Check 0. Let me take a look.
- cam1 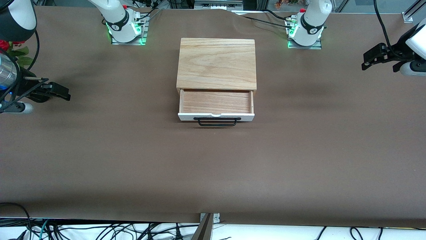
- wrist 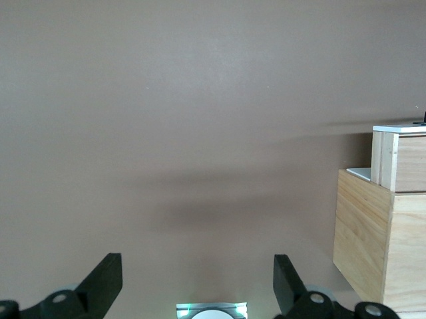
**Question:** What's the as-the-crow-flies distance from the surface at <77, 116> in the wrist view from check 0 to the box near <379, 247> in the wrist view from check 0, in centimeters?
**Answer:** 64.2 centimeters

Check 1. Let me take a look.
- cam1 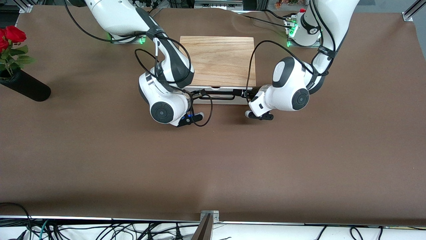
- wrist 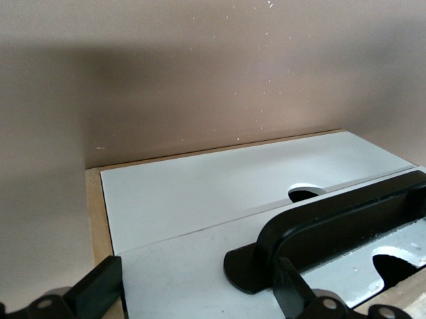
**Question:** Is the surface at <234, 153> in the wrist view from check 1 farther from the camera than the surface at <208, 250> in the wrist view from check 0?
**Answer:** No

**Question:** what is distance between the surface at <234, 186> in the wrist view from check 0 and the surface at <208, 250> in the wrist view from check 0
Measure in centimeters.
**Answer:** 17.7 centimeters

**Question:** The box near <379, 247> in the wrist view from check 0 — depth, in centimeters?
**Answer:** 44.1 centimeters

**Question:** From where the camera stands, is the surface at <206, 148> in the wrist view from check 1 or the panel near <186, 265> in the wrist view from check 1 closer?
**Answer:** The panel near <186, 265> in the wrist view from check 1

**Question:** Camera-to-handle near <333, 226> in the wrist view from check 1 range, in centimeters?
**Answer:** 18.3 centimeters

